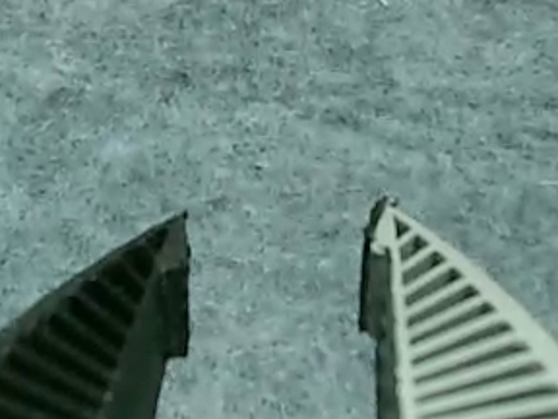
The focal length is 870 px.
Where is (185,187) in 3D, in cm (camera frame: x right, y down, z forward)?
(-1.9, -0.4, 17.2)

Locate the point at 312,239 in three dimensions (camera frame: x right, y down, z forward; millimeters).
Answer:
(6, 6, 170)

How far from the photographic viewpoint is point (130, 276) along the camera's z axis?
0.117 m

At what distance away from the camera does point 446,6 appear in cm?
17.8

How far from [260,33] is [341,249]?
47mm

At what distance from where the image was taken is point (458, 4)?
0.178 meters

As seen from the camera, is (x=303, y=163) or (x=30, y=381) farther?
(x=303, y=163)

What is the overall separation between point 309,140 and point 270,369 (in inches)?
1.74

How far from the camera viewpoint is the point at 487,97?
0.175m

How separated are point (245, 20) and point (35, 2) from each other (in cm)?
4.5

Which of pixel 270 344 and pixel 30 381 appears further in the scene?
pixel 270 344

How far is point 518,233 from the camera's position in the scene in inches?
6.71

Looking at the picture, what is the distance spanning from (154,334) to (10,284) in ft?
0.209

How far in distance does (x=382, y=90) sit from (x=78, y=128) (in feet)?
0.203

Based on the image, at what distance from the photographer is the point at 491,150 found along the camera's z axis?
173mm

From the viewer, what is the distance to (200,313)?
168 millimetres

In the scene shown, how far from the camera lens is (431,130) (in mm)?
174

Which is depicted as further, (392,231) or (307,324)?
(307,324)

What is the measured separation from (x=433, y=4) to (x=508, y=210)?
44 mm

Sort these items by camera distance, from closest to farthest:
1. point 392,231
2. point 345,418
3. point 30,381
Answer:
point 30,381, point 392,231, point 345,418

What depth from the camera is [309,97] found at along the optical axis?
0.175 m

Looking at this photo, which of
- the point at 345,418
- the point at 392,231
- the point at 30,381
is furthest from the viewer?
the point at 345,418

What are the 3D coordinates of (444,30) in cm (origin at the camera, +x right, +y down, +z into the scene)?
(3.4, -3.6, 17.7)
